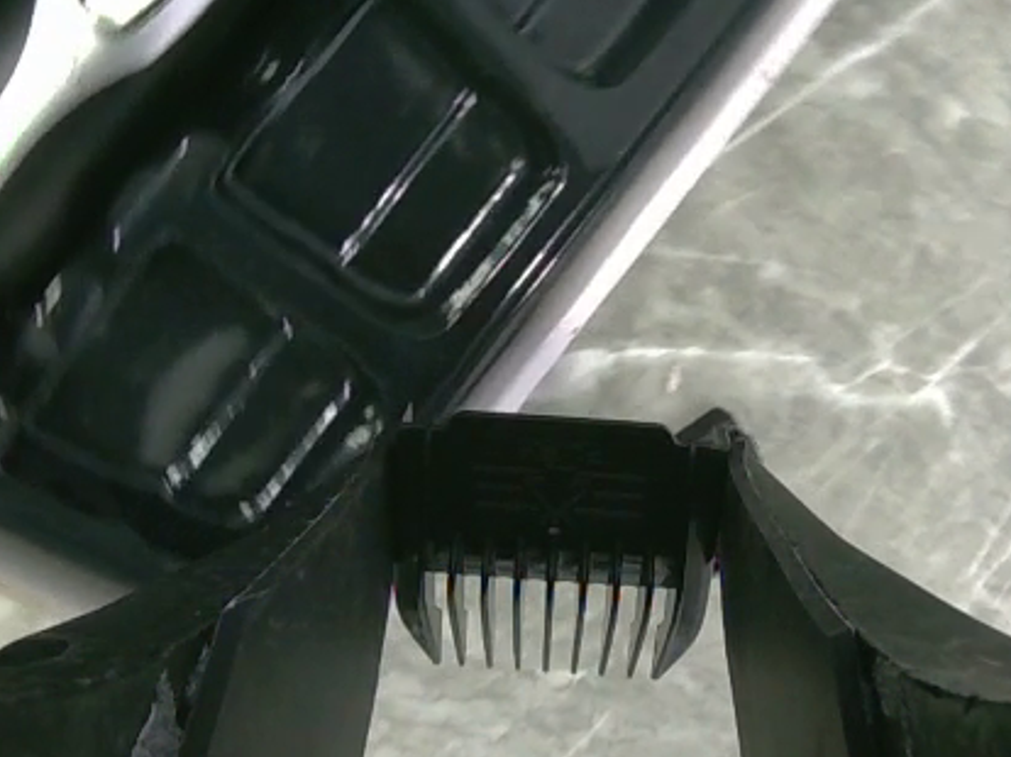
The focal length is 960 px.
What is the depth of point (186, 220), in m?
0.173
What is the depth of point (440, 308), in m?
0.193
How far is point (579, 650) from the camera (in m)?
0.159
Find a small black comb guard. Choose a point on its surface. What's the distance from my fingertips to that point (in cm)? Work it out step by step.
Where the fingertips would meet: at (553, 480), depth ≈ 14.9 cm
Small black comb guard: at (577, 506), depth ≈ 13.8 cm
Ahead = object depth - fingertip depth = 13.8 - 14.9 = -1.1 cm
Right of the fingertips ≈ 0.4 cm
Down from the fingertips ≈ 0.2 cm
Straight-line distance = √(ahead² + right² + down²) = √((-1.1)² + 0.4² + 0.2²) = 1.2 cm
